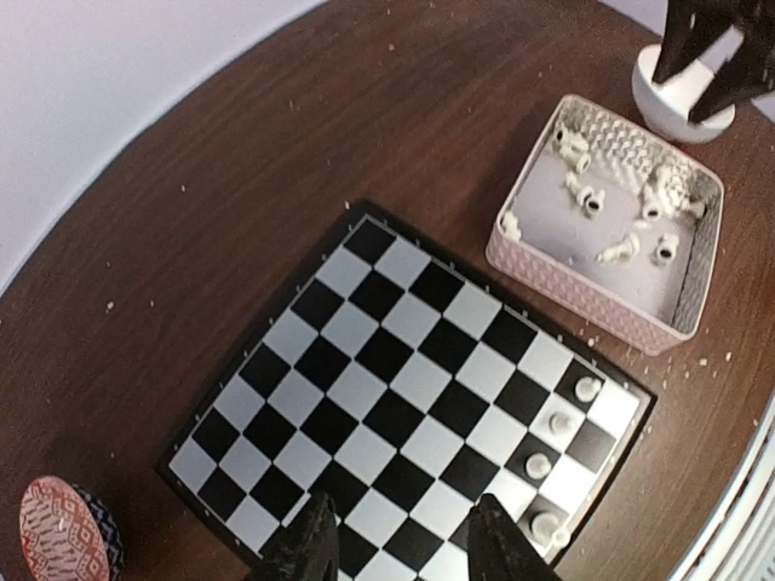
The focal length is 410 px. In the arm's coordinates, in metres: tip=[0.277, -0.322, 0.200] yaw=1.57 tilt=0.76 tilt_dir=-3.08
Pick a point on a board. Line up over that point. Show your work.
Board: at (394, 386)
Where the gripper would land: (419, 468)
Offset right in the picture ≈ -0.016 m
Offset up in the picture ≈ 0.057 m
Picture right, in the arm's axes = (cos(yaw), sin(yaw)) = (cos(1.57), sin(1.57)) = (0.001, 1.000)
Picture up, in the arm's axes = (-sin(yaw), cos(yaw)) = (-1.000, 0.001)
Move = offset right * picture right + offset up * picture up = -0.016 * (0.001, 1.000) + 0.057 * (-1.000, 0.001) = (-0.057, -0.016) m
Goal = tip + move = (0.277, -0.322) + (-0.057, -0.016) = (0.220, -0.338) m
Distance to move = sqrt((-0.057)^2 + (-0.016)^2) = 0.059 m
Lined up before moving (within 0.02 m)? 0.059 >= 0.02, so no
